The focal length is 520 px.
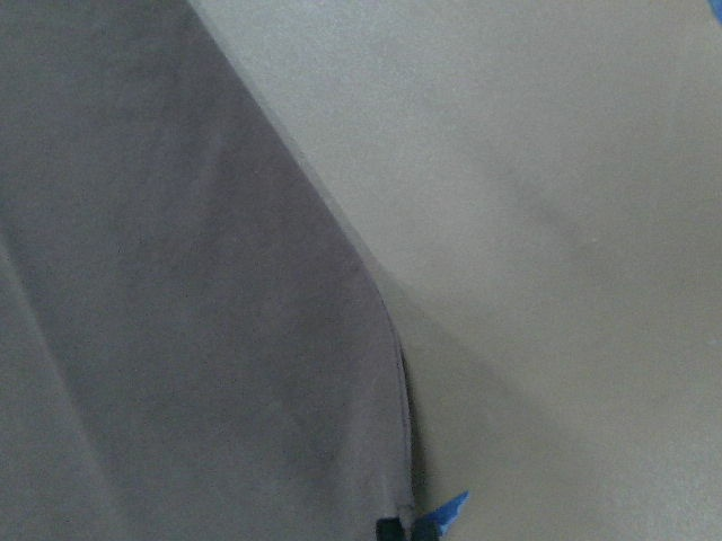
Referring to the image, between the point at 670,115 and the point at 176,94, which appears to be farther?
the point at 176,94

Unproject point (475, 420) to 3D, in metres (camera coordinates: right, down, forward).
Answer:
(0.041, 0.056, 0.191)

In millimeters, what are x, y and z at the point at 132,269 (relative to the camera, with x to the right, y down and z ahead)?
(-94, 0, 214)

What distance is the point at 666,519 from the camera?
180 millimetres

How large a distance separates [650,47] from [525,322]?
0.113m

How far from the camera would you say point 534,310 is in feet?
0.628

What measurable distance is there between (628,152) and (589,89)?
28mm

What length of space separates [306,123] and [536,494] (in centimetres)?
16.4

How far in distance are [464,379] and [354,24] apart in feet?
0.480

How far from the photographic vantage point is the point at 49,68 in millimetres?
226

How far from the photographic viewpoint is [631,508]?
18.1cm

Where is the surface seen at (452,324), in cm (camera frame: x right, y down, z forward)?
(3.4, 2.1, 19.5)

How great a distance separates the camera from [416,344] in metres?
0.196

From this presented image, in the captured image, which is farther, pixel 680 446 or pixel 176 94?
pixel 176 94

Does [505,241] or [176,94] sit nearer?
[505,241]

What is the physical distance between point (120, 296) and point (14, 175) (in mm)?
74

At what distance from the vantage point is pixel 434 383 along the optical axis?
7.64 inches

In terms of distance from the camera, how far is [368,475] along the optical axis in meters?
0.190

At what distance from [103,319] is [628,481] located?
209 millimetres

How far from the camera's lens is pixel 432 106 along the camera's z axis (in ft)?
0.666

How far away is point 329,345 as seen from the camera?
0.658ft
